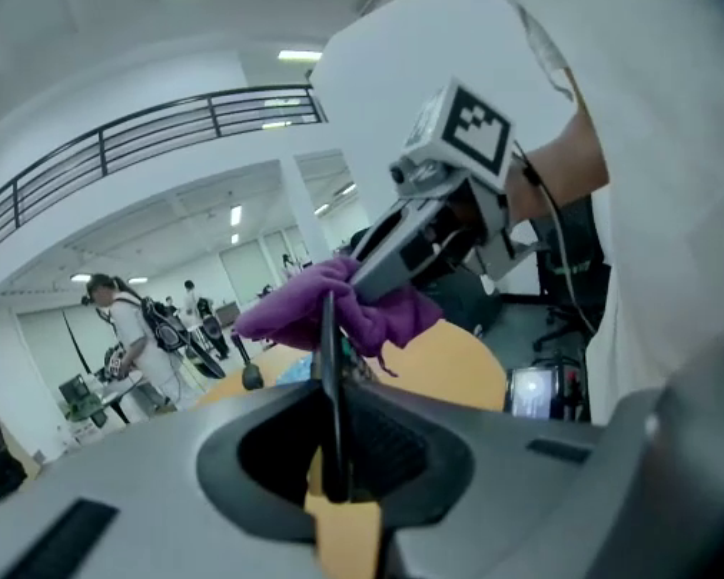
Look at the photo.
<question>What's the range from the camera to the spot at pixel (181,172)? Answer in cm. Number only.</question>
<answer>163</answer>
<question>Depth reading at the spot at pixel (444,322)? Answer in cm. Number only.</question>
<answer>71</answer>
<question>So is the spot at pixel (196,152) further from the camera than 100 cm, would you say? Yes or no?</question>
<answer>Yes</answer>
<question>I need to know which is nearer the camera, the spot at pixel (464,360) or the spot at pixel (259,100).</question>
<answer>spot at pixel (464,360)</answer>
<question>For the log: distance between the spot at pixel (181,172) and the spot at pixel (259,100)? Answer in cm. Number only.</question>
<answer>159</answer>
